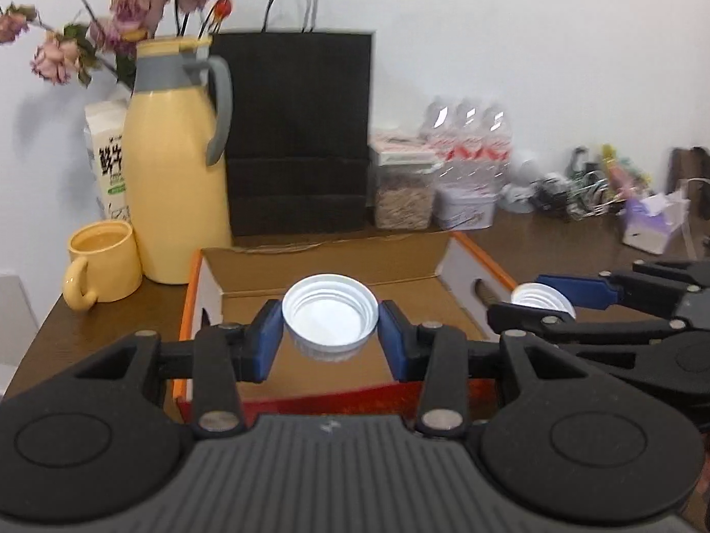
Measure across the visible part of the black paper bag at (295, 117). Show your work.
Real span ≈ 32.9 cm
Endpoints: (291, 31), (302, 234)
Span in pixels = sqrt((302 - 291)^2 + (234 - 31)^2) = 203 px
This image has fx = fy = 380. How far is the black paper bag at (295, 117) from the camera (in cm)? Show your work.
Distance = focal length * real span / span in pixels = 380 * 32.9 / 203 = 61.6 cm
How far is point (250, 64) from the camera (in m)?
0.542
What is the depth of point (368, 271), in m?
0.495
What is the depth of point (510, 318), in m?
0.183
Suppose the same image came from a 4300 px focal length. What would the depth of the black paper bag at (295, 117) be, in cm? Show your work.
Distance = focal length * real span / span in pixels = 4300 * 32.9 / 203 = 696.9 cm
